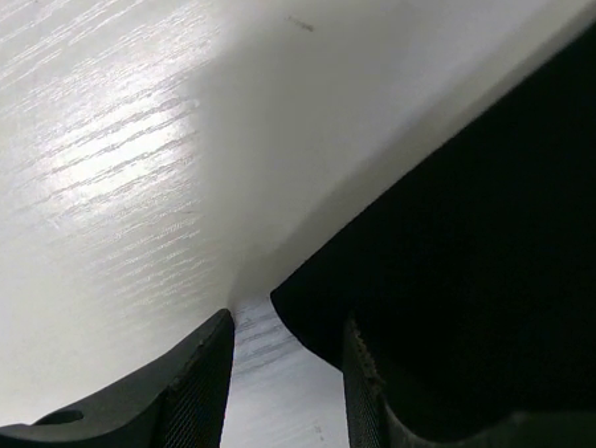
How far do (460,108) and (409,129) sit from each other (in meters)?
0.013

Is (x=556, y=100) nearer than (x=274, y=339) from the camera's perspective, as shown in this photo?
Yes

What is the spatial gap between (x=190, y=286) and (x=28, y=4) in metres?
0.078

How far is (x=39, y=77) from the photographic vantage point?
0.416ft

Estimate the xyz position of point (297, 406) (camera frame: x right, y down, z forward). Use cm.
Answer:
(0.0, 5.8, 16.2)

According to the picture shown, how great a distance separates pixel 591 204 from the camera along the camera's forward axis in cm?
13.6

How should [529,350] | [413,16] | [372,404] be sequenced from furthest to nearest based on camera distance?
1. [529,350]
2. [413,16]
3. [372,404]

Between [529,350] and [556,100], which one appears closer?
[556,100]

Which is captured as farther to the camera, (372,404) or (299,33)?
(299,33)

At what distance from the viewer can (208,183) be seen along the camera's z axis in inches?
5.37

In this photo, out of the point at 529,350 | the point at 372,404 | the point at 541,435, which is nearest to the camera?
the point at 541,435

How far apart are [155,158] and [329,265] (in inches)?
2.12

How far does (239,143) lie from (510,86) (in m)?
0.069

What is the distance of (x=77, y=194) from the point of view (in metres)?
0.137

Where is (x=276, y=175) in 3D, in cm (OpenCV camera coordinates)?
(-0.6, -1.2, 13.6)

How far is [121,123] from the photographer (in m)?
0.131

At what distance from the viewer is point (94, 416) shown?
7.4cm

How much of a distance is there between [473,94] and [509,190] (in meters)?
0.026

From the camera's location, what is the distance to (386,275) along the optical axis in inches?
5.70

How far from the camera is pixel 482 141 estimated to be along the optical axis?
0.131 meters

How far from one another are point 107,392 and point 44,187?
0.231 feet

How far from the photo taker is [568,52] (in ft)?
0.407

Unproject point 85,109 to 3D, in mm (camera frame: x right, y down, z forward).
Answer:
(-52, -28, 129)
